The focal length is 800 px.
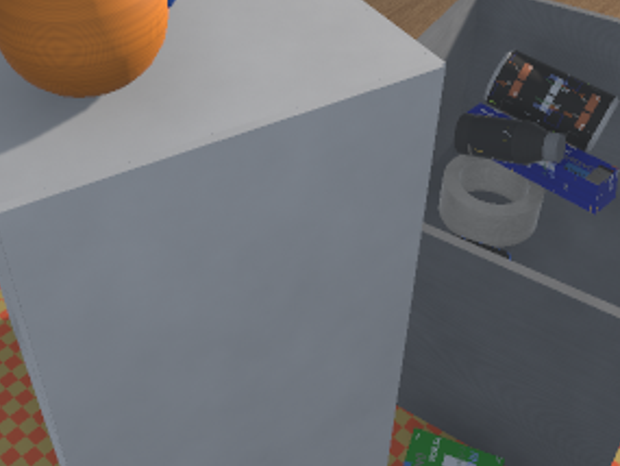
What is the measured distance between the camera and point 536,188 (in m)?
0.905

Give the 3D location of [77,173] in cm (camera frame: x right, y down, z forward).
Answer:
(-9.7, -2.5, 32.8)

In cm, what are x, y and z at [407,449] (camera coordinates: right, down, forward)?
(7.9, 17.6, 70.3)

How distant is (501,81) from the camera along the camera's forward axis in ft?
2.803

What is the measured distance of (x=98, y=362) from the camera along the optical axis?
397 millimetres

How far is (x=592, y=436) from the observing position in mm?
643

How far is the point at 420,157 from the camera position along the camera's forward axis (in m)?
0.427

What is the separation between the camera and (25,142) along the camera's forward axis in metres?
0.342

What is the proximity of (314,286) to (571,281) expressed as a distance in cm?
50.3

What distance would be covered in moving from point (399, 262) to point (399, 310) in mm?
45

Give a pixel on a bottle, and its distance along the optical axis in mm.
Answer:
[507, 140], 843 mm

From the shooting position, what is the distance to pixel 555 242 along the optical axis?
3.002 feet

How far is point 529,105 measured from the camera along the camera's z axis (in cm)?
85.1
